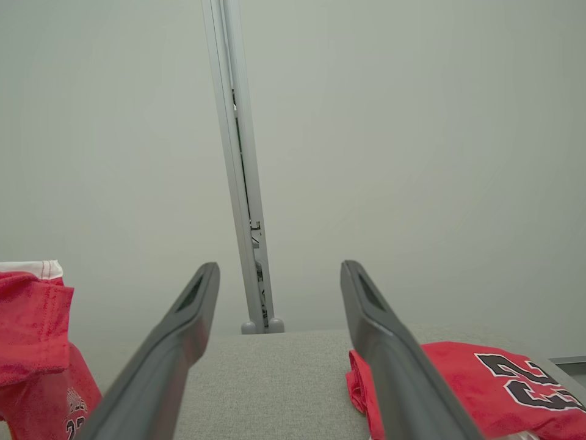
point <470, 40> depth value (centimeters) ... 64.4
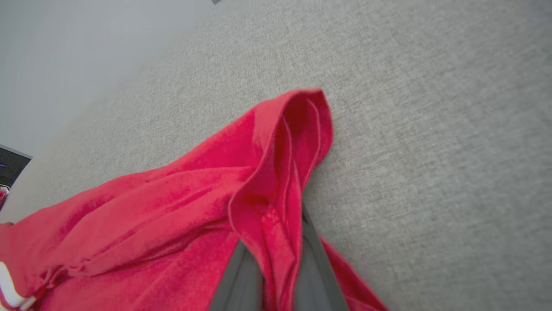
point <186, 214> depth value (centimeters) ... 9.8
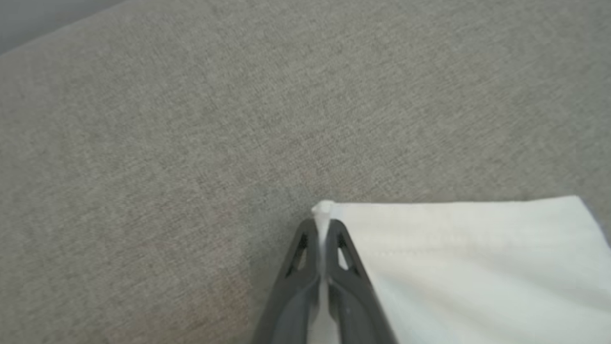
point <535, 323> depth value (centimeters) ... 10.3
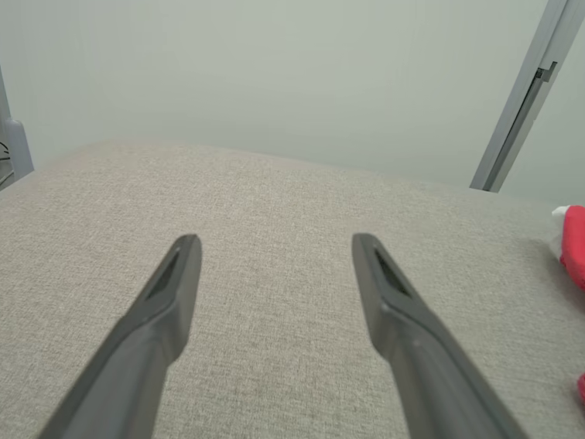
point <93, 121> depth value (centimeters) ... 76.4
